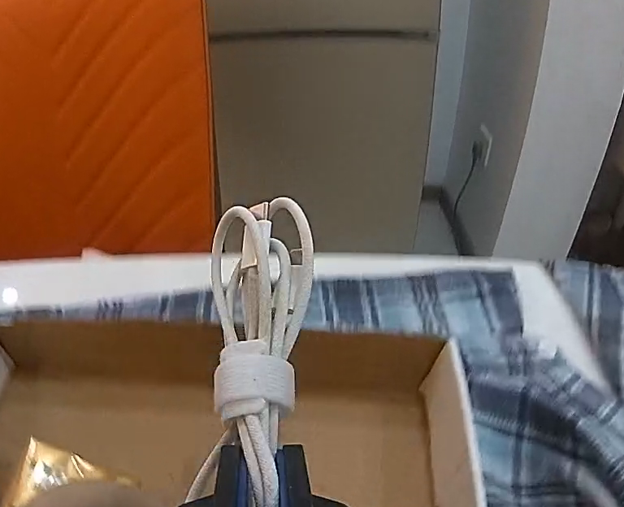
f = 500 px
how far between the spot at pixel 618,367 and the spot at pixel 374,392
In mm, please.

Around 154 mm.

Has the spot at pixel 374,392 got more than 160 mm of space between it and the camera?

yep

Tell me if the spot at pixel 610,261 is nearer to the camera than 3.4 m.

yep

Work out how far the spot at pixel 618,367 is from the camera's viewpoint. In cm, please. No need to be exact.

It's about 25 cm away.

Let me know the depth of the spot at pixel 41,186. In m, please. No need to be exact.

Estimated at 0.51 m.

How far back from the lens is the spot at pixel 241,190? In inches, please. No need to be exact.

Depth: 40 in.

